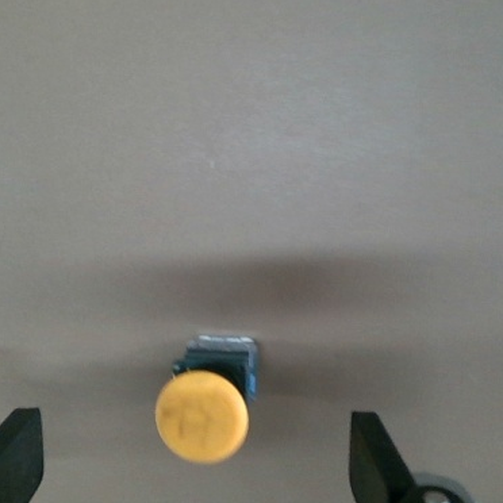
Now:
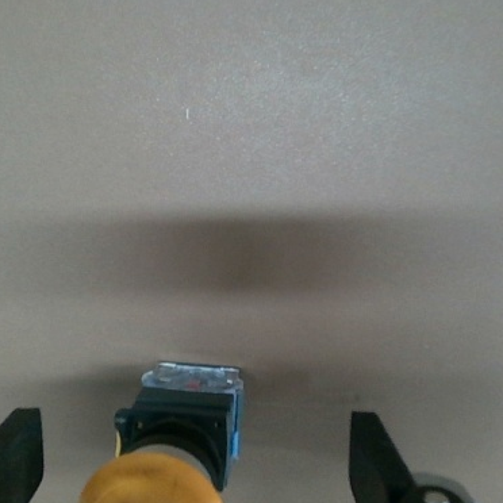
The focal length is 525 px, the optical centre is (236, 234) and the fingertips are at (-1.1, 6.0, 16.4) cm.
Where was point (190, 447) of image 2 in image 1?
[222, 374]
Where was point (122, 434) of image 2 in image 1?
[177, 375]
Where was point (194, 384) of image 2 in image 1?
[222, 347]
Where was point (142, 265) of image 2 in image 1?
[182, 291]
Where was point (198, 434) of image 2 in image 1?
[227, 371]
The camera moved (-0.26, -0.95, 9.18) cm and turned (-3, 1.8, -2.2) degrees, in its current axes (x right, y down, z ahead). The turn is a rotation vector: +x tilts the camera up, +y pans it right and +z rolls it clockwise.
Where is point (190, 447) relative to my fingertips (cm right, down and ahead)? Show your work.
In image 1: (222, 374)
Lens distortion: small
Without the rotation = (222, 374) rotated by (3, -1.8, 2.2) degrees = (201, 344)
Parallax in y = 344 - 447 = -103 px
Pixels from centre = 344 - 234 = 110 px
Depth = (focal length * move down - pixels from centre * move ahead) / parallax = (525 * (-0.95) - 110 * 9.18) / (-103) = (-498.75 - 1009.8) / (-103) = -1508.55 / (-103) = 14.6 cm
Right of the camera = (x - centre x) * depth / focal length = (190 - 236) * 14.6 / 525 = -1.3 cm
Down from the camera = (y - centre y) * depth / focal length = (447 - 234) * 14.6 / 525 = 5.9 cm
From the fingertips = (right, down, depth) - fingertips = (-1.3, 5.9, 14.6) - (-1.1, 6.0, 16.4) = (-0.2, -0.1, -1.8) cm
Would the fingertips close on that exact spot? yes
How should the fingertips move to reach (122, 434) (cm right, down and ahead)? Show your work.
In image 1: (177, 375)
Lens distortion: small
Without the rotation = (177, 375) rotated by (3, -1.8, 2.2) degrees = (156, 344)
Parallax in y = 344 - 434 = -90 px
Pixels from centre = 344 - 234 = 110 px
Depth = (focal length * move down - pixels from centre * move ahead) / parallax = (525 * (-0.95) - 110 * 9.18) / (-90) = (-498.75 - 1009.8) / (-90) = -1508.55 / (-90) = 16.8 cm
Right of the camera = (x - centre x) * depth / focal length = (122 - 236) * 16.8 / 525 = -3.6 cm
Down from the camera = (y - centre y) * depth / focal length = (434 - 234) * 16.8 / 525 = 6.4 cm
From the fingertips = (right, down, depth) - fingertips = (-3.6, 6.4, 16.8) - (-1.1, 6.0, 16.4) = (-2.5, 0.4, 0.4) cm
Would the fingertips close on that exact spot? maybe
